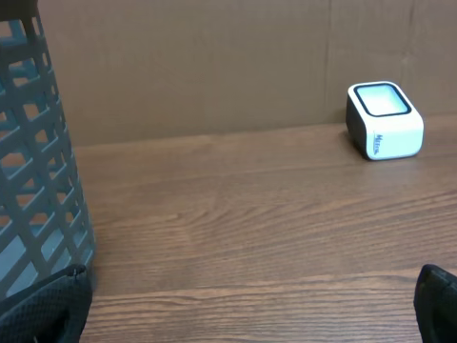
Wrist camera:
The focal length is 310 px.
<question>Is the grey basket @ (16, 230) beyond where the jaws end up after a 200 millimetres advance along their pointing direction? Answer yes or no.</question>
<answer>No</answer>
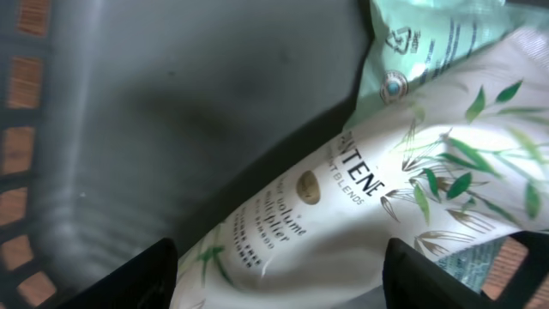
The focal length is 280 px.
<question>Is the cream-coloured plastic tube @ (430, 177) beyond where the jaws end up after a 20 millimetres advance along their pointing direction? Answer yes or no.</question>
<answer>No</answer>
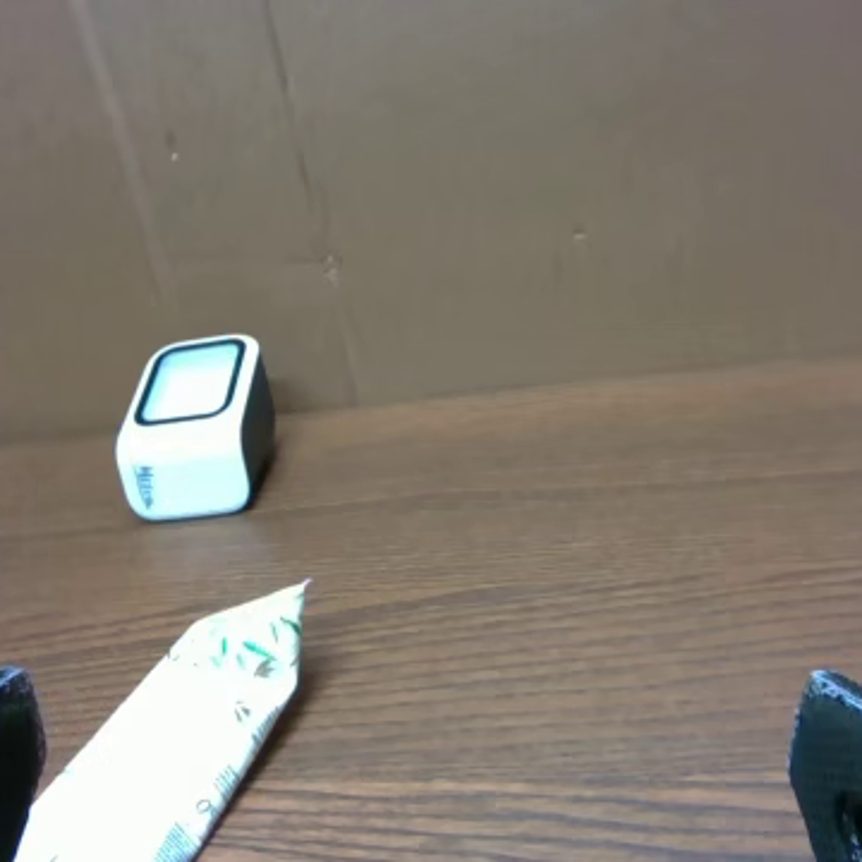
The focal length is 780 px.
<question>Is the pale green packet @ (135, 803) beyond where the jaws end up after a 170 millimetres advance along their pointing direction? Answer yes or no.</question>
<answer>No</answer>
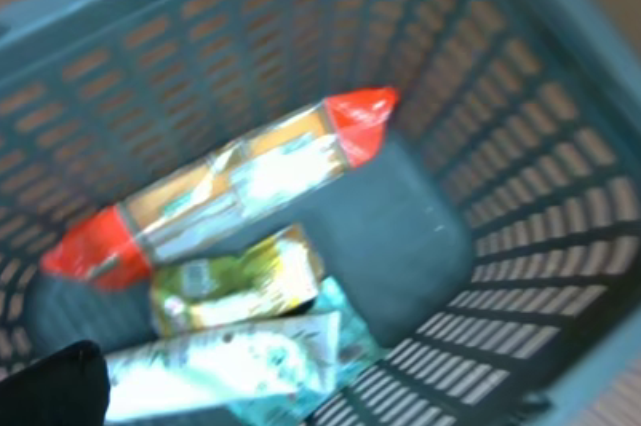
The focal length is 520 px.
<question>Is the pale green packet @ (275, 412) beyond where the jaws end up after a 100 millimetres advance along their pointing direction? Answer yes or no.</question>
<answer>Yes</answer>
